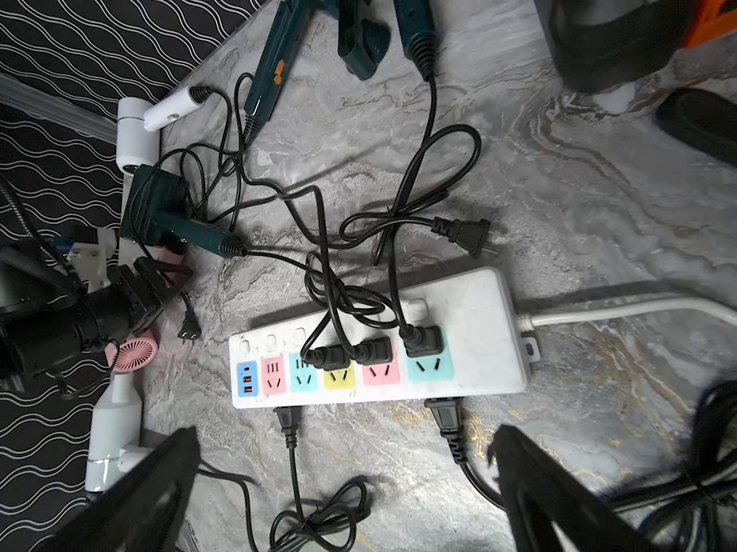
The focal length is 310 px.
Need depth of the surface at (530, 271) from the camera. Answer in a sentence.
In this image, the depth of the surface at (530, 271) is roughly 232 millimeters.

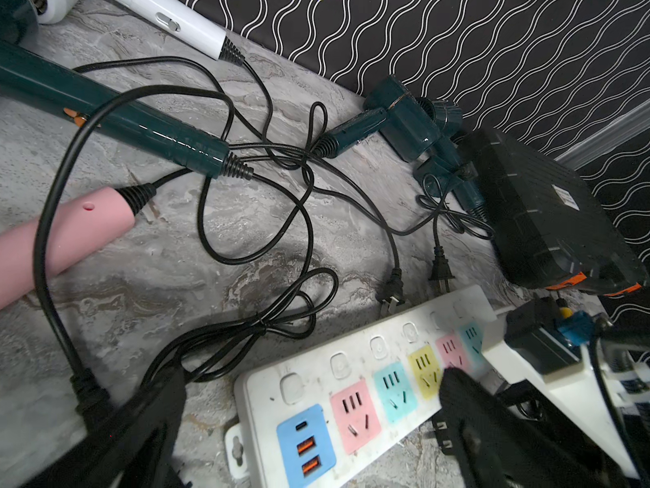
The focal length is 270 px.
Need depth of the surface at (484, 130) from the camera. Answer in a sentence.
In this image, the depth of the surface at (484, 130) is roughly 495 millimeters.

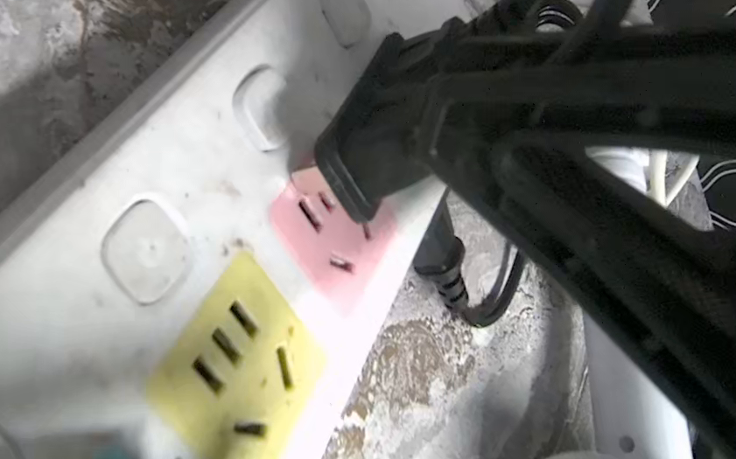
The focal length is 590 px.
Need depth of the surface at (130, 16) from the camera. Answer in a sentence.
In this image, the depth of the surface at (130, 16) is roughly 133 millimeters.

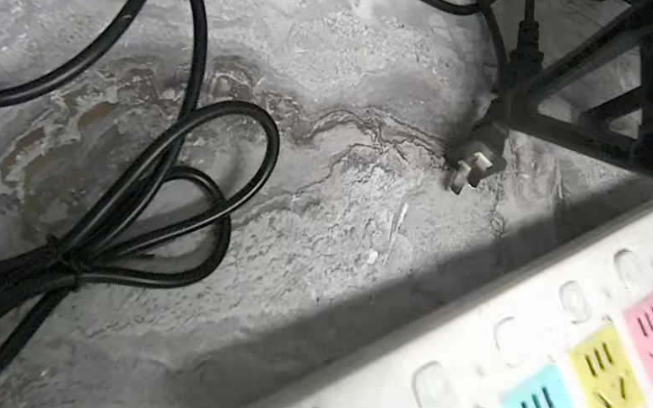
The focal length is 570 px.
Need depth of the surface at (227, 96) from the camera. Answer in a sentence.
In this image, the depth of the surface at (227, 96) is roughly 225 millimeters.

